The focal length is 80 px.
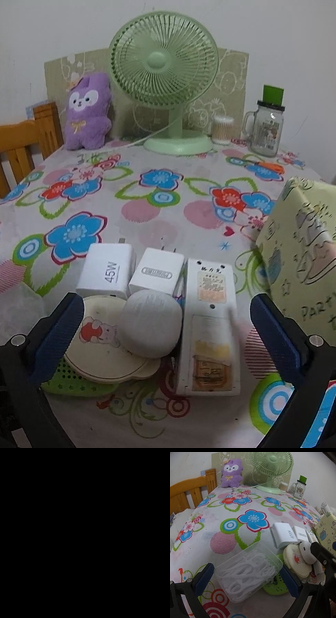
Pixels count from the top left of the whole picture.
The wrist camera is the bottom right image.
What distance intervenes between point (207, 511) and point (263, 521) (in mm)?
184

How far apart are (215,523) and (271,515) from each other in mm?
164

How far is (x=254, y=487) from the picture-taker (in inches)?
17.74

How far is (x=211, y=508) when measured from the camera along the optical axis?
233mm

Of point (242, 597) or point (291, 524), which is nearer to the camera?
point (242, 597)

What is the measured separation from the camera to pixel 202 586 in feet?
0.19

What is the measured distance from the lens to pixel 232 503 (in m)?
0.27

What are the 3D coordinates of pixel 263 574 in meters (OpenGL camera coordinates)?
(0.015, -0.053, -0.094)

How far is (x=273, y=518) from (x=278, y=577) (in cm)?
16.9

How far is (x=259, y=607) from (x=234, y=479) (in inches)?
21.67

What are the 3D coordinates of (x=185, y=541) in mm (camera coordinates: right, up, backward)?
(-160, -12, -138)

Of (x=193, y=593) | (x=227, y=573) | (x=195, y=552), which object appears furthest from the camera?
(x=195, y=552)

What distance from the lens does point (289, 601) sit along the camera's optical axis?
8.8 centimetres

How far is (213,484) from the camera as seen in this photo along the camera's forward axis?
1.399 ft

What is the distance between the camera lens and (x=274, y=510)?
267 millimetres

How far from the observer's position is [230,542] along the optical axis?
0.509ft

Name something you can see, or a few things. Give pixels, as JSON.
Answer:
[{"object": "clear floss-pick box", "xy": [248, 571]}]

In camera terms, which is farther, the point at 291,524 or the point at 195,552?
the point at 291,524
